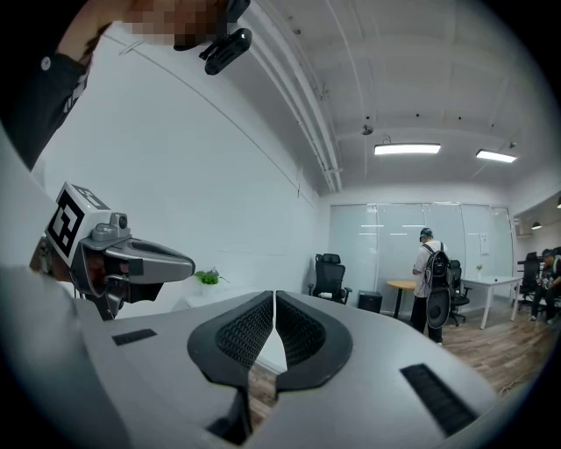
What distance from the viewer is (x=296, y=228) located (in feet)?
6.661

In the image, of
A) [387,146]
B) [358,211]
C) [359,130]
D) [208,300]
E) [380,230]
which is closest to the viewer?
[208,300]

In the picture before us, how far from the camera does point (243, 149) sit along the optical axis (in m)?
1.098

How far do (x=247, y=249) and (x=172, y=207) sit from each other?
0.695m

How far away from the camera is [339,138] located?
2.245 metres

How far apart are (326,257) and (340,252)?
67.3 centimetres

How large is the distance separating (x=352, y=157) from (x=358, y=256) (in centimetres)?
228.6

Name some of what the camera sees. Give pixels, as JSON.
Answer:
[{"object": "backpack", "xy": [429, 275]}]

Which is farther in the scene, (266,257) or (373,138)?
(373,138)

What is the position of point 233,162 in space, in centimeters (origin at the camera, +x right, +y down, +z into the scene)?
(-37.2, -52.5, 101.5)

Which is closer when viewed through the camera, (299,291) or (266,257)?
(266,257)

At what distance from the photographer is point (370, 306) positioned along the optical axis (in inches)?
70.74

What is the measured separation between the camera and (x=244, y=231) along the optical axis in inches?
44.82

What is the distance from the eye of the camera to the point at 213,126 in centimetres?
82.2

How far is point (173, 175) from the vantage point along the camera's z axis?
0.642 m

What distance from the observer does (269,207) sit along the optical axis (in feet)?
4.747

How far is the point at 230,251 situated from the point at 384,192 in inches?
126.87

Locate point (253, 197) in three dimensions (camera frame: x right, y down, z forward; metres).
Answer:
(-0.233, -0.265, 1.233)
